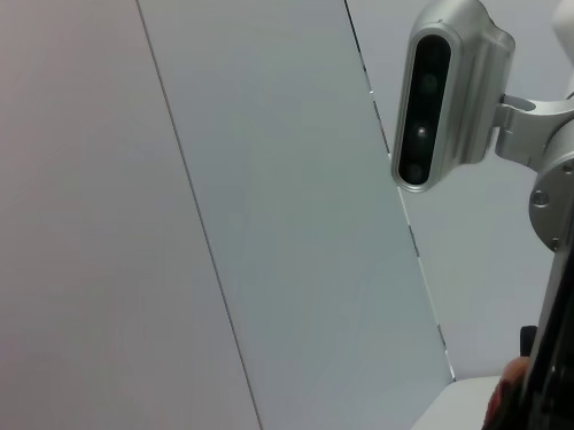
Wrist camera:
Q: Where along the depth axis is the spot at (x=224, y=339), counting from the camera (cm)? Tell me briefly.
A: The distance from the camera to the spot at (x=224, y=339) is 59.8cm.
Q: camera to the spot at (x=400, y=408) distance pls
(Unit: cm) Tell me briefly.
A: The spot at (x=400, y=408) has a depth from the camera of 82.0cm.
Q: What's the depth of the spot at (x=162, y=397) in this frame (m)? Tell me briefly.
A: The spot at (x=162, y=397) has a depth from the camera of 0.529m.
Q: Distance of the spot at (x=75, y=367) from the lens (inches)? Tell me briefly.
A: The spot at (x=75, y=367) has a depth from the camera of 18.6in.
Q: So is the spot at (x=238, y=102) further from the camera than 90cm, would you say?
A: No
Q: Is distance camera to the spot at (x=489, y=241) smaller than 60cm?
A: No
